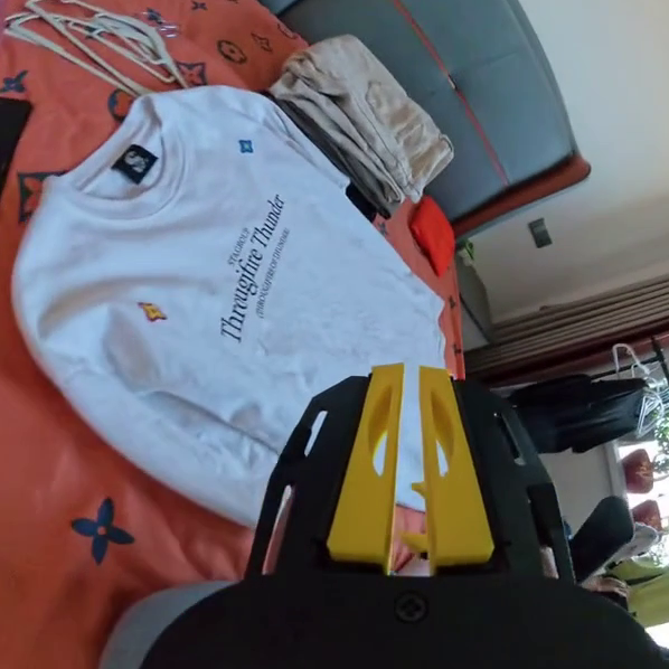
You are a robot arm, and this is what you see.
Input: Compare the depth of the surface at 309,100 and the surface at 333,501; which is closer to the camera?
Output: the surface at 333,501
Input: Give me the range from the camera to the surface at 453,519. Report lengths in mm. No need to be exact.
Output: 60 millimetres
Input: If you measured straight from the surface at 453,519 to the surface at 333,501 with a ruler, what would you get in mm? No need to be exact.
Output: 29 millimetres
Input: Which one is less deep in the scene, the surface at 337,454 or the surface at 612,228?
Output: the surface at 337,454
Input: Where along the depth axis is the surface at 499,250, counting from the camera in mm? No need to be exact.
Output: 1696 millimetres
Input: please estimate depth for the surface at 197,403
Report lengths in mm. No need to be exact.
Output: 282 millimetres
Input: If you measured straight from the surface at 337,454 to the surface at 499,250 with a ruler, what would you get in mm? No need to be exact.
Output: 1970 millimetres
